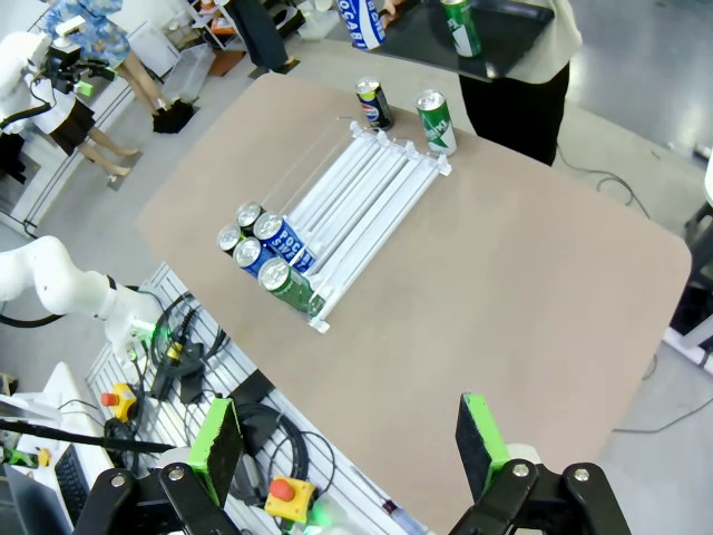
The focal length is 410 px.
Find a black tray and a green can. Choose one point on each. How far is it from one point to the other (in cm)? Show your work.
Black tray: pixel (510, 27), depth ≈ 58.8 cm
Green can: pixel (281, 279), depth ≈ 58.2 cm
Difference across the image ≈ 58.8 cm
Depth difference = 58.8 − 58.2 = 0.6 cm
Distance = √(difference across the image² + depth difference²) = √(58.8² + 0.6²) = 58.8 cm
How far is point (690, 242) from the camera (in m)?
1.235
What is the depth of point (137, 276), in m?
2.308
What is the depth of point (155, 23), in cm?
315.2
